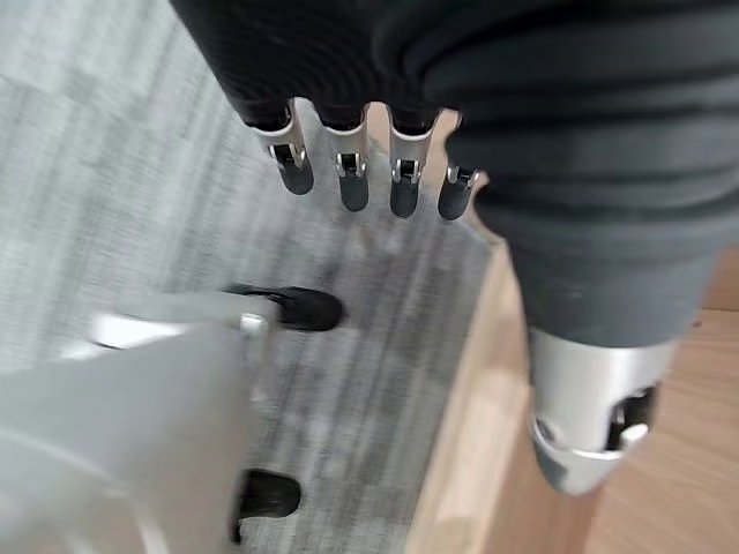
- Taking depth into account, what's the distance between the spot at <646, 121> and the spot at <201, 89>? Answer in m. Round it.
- Best guess: 0.60 m.
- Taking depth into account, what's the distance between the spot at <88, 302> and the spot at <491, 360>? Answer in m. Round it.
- Best guess: 0.59 m.
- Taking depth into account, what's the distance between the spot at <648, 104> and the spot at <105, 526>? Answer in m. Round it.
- Best guess: 0.13 m.
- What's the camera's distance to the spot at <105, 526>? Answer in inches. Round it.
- Roughly 3 in from the viewpoint.
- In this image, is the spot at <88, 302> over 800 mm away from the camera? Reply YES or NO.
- NO
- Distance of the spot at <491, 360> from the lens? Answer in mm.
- It's roughly 591 mm from the lens.
